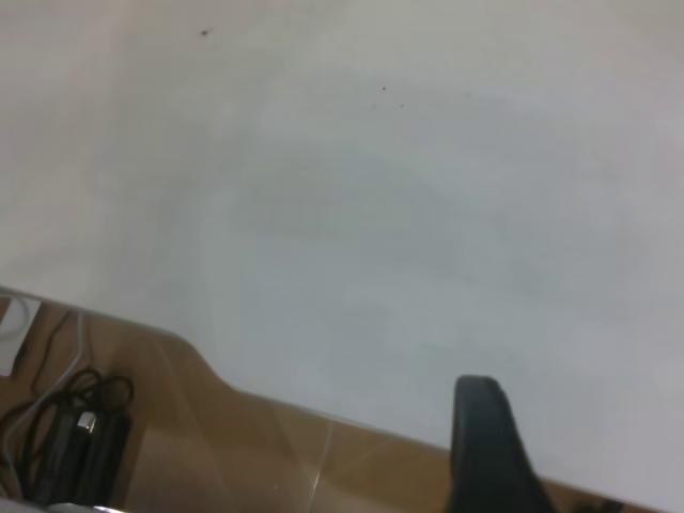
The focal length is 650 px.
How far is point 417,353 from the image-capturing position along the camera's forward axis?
473 millimetres

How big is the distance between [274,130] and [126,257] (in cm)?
16.0

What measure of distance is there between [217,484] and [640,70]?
1304 mm

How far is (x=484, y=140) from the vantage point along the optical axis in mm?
535

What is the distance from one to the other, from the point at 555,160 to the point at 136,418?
1.351m

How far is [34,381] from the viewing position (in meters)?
1.677

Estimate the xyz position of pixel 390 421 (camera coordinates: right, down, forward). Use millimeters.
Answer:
(38, 112, 456)

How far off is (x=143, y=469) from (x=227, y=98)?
1228 mm

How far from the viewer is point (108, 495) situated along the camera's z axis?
1.557 meters

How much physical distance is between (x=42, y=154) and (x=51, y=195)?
0.042 metres

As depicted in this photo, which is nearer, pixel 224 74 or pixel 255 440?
pixel 224 74

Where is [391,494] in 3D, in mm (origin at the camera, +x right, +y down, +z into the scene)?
(126, 528, 1484)

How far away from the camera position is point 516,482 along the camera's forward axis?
0.089 meters

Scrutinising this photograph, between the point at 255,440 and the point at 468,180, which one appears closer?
the point at 468,180

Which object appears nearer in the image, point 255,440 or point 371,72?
point 371,72

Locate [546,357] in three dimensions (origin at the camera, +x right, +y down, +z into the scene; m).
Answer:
(0.150, 0.068, 0.465)

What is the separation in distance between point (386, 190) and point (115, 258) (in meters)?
0.222

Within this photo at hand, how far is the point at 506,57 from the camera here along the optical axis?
1.850ft

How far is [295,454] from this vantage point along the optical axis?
1.537 meters

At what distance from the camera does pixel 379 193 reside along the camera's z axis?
52.4 centimetres

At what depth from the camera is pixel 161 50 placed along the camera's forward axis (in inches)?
23.33
